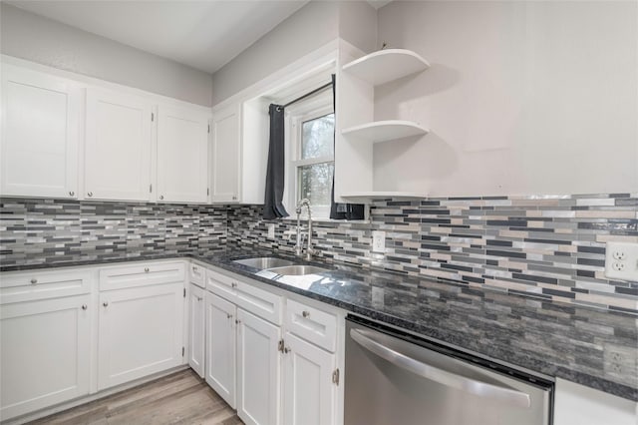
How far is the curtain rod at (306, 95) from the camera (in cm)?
225.6
